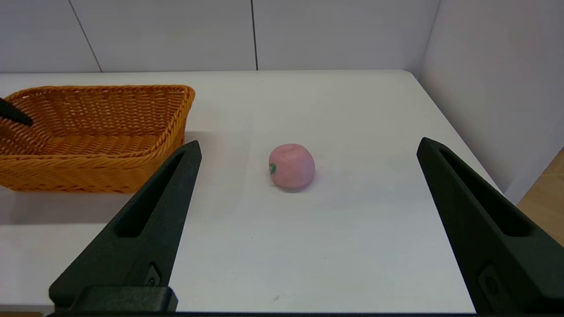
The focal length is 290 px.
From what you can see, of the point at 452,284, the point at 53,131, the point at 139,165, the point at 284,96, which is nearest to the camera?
the point at 452,284

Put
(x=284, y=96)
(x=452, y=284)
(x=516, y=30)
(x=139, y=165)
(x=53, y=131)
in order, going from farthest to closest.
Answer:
(x=284, y=96)
(x=53, y=131)
(x=516, y=30)
(x=139, y=165)
(x=452, y=284)

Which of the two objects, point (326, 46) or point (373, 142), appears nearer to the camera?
point (373, 142)

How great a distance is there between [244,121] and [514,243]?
1.650ft

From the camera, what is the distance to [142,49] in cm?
68.0

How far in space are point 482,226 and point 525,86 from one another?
16.50 inches

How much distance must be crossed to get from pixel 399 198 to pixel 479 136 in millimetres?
211

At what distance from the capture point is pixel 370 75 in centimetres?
70.1

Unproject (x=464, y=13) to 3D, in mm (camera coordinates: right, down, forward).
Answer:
(329, -266, 510)

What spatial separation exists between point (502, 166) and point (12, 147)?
72.8cm

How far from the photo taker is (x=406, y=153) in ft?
1.503

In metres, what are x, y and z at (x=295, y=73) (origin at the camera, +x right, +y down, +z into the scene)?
(0.033, -0.218, 0.718)

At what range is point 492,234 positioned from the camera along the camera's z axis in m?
0.075

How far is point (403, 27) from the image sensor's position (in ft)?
2.078

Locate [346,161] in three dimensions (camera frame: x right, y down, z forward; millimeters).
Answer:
(101, 2, 447)

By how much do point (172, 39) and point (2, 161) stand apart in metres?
0.441

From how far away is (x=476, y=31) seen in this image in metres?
0.477

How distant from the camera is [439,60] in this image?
603 millimetres

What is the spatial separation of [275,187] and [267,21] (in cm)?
41.5

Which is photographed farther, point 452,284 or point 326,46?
point 326,46

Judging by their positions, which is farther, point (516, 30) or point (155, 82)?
point (155, 82)

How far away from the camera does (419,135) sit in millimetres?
497

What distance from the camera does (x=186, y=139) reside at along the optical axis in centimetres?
50.8
